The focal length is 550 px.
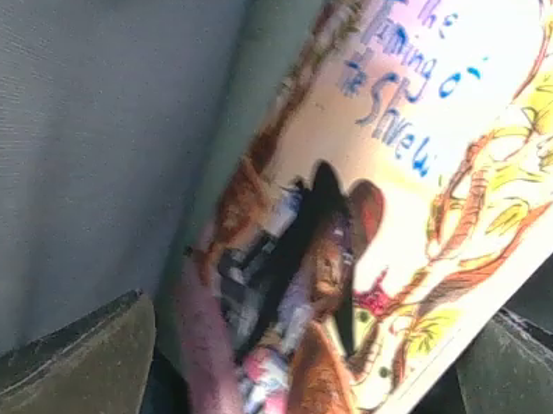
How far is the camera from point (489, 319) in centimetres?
11.4

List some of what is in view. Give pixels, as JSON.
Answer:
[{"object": "paperback book", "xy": [433, 102]}]

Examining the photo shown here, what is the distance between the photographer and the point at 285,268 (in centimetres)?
17.9

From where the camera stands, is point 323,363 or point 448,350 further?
point 323,363

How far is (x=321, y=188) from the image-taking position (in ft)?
0.57

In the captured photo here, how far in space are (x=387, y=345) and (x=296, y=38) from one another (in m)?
0.13

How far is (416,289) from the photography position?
134mm

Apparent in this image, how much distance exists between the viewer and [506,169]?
4.84 inches

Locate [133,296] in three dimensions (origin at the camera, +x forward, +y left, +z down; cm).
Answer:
(13.8, 3.6, 2.2)

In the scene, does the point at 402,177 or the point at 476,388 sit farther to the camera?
the point at 402,177

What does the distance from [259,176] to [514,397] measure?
0.13 meters

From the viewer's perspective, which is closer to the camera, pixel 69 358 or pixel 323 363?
pixel 69 358

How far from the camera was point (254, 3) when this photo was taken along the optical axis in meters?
0.23

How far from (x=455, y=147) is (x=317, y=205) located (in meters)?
0.05

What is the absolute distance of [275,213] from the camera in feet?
0.62

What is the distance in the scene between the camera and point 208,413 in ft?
0.62

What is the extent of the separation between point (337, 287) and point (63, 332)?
7.6 centimetres

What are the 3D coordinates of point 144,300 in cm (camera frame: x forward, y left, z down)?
(14.4, 3.4, 2.4)
